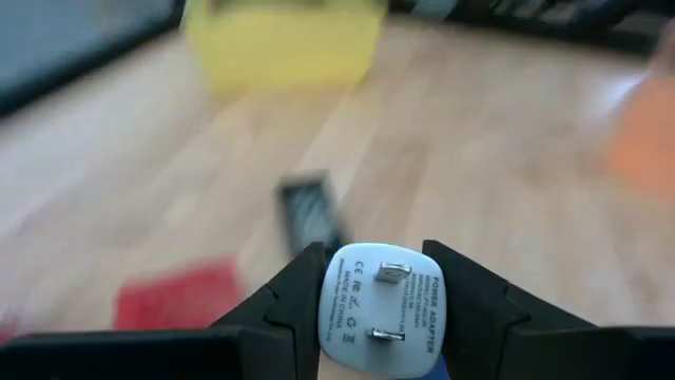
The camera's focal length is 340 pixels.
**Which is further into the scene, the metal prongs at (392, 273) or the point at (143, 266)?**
the point at (143, 266)

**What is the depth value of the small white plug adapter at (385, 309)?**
7.7 centimetres

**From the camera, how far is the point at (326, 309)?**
7.8 centimetres

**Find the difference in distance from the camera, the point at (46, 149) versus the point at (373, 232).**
4.7 centimetres

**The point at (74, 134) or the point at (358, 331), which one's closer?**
the point at (358, 331)

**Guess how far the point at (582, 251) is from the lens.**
22.8 centimetres

